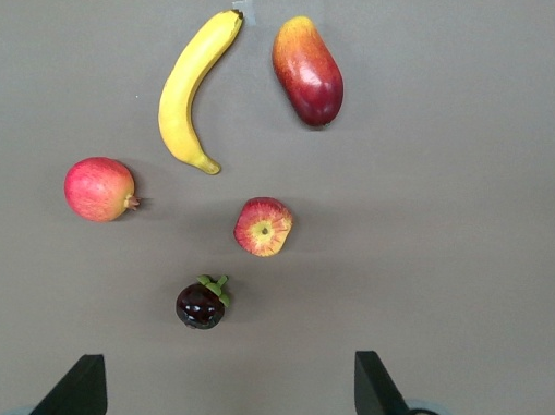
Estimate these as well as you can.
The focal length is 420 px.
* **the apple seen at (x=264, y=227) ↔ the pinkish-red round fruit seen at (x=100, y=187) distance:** 190 millimeters.
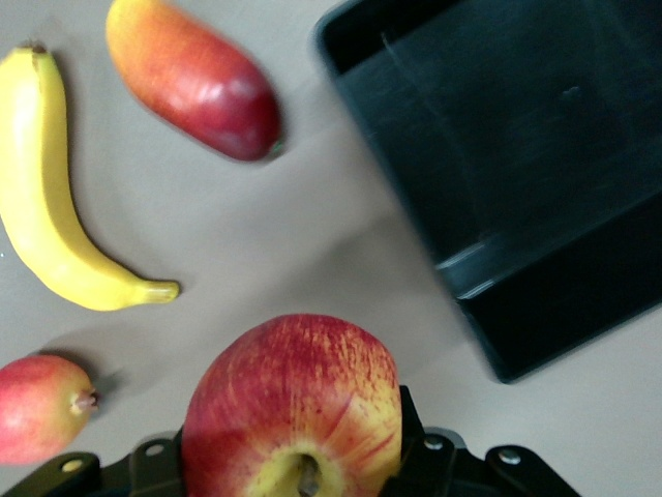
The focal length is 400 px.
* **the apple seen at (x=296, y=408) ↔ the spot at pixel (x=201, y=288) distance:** 247 millimeters.
